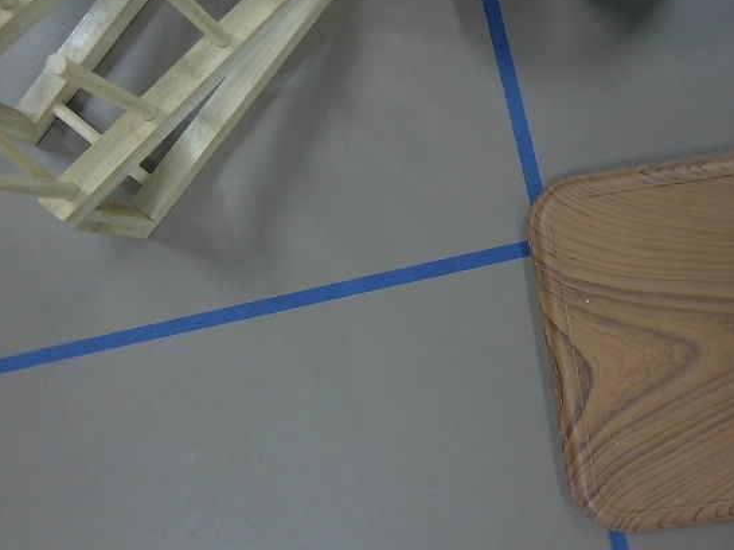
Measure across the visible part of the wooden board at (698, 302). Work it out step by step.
Real size ~ 21.7 cm
Opposite edges: (678, 161), (729, 519)
Apparent size = sqrt((729 - 678)**2 + (519 - 161)**2) = 362 px
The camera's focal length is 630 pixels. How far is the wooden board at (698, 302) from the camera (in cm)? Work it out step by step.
Depth = focal length * real size / apparent size = 630 * 21.7 / 362 = 37.8 cm
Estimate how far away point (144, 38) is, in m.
0.424
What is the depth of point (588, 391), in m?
0.381
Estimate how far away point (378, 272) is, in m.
0.404
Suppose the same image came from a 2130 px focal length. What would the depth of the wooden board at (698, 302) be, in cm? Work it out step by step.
Depth = focal length * real size / apparent size = 2130 * 21.7 / 362 = 127.7 cm
